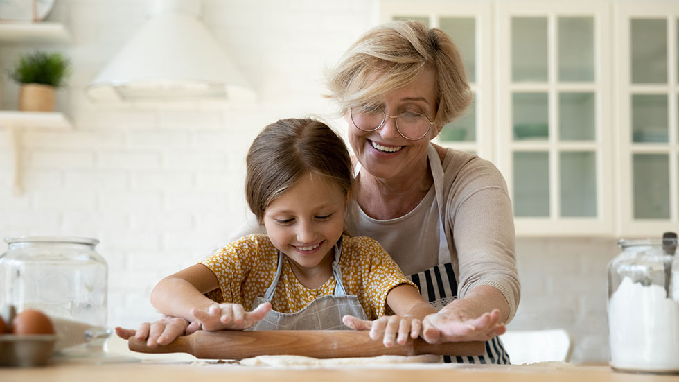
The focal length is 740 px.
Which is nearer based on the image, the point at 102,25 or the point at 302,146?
the point at 302,146

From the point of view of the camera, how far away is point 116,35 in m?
3.71

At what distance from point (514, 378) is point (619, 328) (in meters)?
0.29

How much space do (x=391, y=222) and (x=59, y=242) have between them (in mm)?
980

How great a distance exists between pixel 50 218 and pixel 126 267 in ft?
1.46

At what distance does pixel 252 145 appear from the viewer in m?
1.74

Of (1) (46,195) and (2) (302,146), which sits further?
(1) (46,195)

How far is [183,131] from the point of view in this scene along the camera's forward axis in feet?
12.1

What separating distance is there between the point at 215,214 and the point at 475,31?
1.53 m

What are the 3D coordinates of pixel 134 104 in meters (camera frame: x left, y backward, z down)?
(1.02, -3.67, -0.43)

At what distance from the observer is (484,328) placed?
3.59ft

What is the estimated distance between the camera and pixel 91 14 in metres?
3.70

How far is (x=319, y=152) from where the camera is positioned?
1.61 m

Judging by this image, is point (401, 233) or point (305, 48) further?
point (305, 48)

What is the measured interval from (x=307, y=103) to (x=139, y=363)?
2.76m

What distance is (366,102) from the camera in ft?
5.53

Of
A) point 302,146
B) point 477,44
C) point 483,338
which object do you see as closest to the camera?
point 483,338

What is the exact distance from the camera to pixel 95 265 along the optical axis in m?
1.07

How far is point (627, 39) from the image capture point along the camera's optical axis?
3352mm

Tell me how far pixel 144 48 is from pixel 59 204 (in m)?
0.94

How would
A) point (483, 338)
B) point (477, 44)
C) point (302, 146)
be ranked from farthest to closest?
point (477, 44) → point (302, 146) → point (483, 338)

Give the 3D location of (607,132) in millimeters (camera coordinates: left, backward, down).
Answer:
(-1213, -3324, -266)

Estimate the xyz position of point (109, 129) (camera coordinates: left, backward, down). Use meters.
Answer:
(1.15, -3.67, -0.30)
